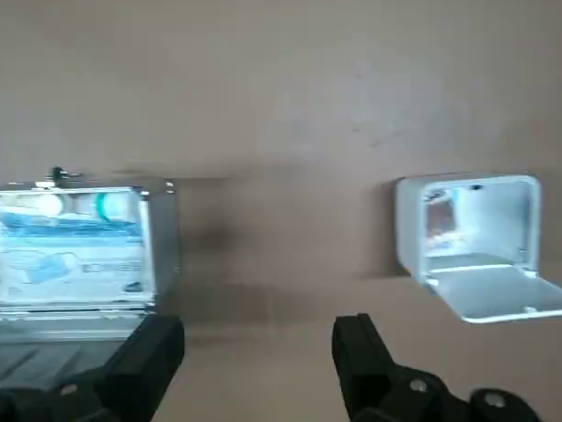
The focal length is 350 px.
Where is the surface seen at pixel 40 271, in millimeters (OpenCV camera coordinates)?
(-357, 90, 521)

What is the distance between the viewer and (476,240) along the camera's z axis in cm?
55.3

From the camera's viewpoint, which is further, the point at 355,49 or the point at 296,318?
the point at 296,318

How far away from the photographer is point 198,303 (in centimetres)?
58.3

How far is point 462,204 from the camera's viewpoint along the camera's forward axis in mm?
542

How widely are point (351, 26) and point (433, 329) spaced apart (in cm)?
49.5

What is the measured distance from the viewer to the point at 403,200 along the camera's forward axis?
52.3 cm

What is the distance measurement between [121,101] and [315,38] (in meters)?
0.300

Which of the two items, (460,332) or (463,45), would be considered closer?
(463,45)

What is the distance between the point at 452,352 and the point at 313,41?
54.9cm

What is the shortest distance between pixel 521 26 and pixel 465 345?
1.641ft

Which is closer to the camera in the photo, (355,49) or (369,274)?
(355,49)

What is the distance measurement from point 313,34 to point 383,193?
25.6cm

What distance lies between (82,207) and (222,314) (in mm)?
270

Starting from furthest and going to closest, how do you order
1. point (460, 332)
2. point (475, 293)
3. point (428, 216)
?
point (460, 332)
point (428, 216)
point (475, 293)

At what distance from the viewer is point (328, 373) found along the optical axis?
602mm

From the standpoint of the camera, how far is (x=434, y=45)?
50.6 centimetres

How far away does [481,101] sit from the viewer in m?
0.520

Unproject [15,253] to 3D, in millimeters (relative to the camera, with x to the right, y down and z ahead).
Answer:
(-385, 62, 507)

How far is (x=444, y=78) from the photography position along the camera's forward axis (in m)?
0.514

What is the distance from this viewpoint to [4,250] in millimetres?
505

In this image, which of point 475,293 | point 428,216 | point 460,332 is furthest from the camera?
point 460,332

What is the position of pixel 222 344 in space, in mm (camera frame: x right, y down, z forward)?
(-99, 226, 595)
